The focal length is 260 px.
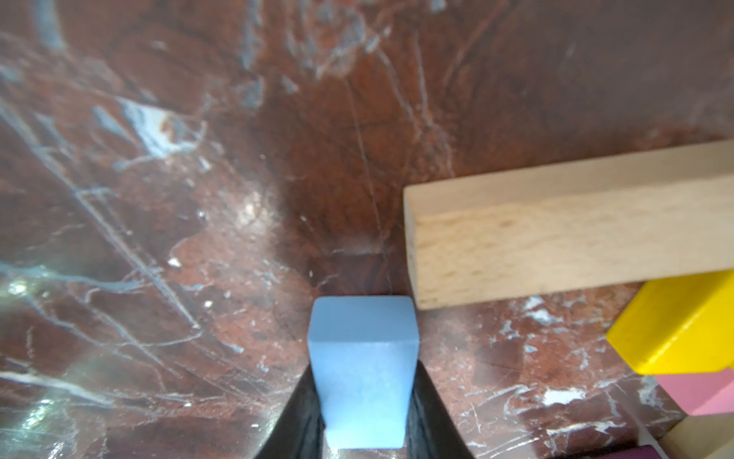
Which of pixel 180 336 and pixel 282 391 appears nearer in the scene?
pixel 180 336

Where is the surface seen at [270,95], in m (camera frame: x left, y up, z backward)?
(0.018, 0.024, -0.049)

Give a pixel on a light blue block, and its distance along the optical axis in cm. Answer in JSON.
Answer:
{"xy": [363, 349], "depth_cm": 6.7}

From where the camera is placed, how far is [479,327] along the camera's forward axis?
0.088 metres

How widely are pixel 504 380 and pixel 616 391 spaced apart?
0.060 m

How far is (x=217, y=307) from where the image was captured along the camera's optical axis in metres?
0.078

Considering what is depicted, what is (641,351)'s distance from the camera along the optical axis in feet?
0.266

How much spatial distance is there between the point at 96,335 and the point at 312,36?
10.6 centimetres

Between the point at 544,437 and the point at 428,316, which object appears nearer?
the point at 428,316

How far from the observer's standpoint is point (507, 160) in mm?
58

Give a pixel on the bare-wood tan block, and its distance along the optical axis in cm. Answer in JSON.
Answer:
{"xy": [555, 238], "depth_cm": 5.1}

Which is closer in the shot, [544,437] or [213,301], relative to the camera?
[213,301]

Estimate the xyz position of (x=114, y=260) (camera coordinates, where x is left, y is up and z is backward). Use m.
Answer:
(0.066, -0.008, -0.067)

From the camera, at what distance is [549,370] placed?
0.106 m

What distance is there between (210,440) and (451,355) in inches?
4.84

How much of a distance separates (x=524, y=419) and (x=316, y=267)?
136mm

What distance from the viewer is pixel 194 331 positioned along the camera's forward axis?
8.3 cm

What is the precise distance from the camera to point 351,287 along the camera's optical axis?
0.076 metres

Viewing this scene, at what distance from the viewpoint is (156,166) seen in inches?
2.16
